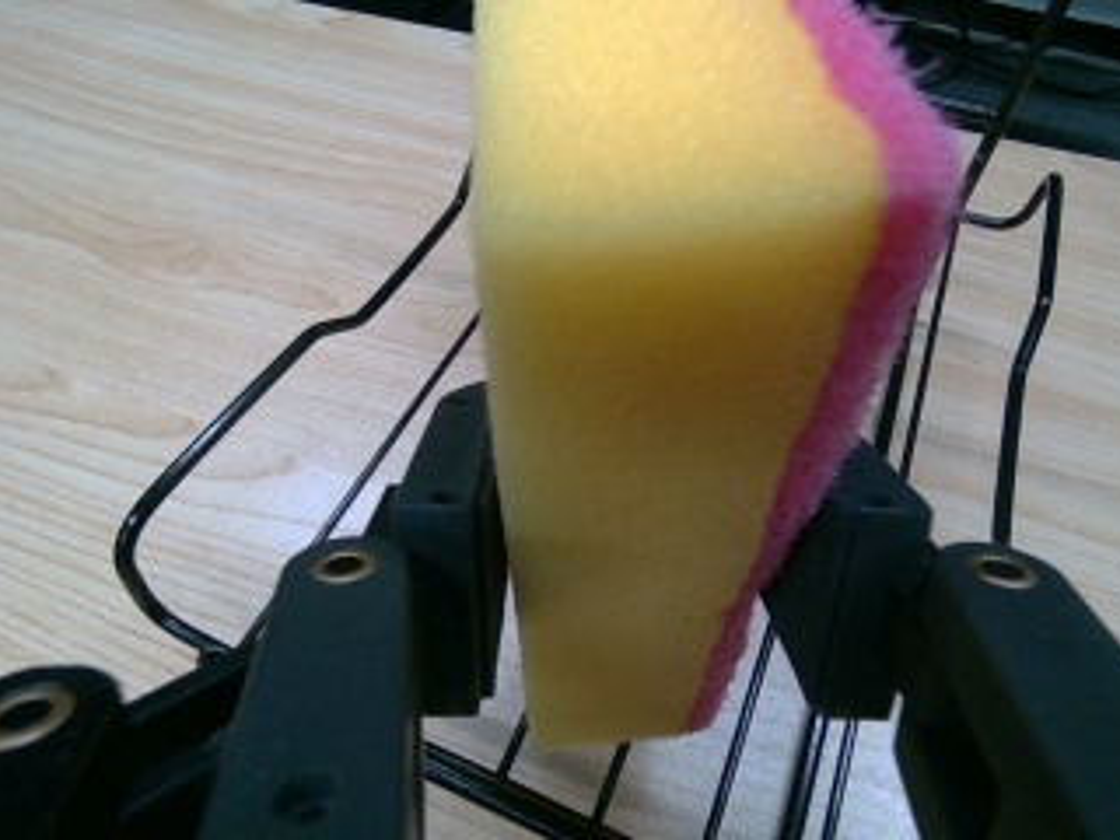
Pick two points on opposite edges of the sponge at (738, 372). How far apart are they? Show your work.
Actual size ~ 2.6 cm
Endpoints: (488, 372), (876, 372)
Size in pixels = 876 - 488 = 388 px
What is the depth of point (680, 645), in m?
0.09
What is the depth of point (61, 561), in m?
0.19
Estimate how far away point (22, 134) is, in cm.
30.5
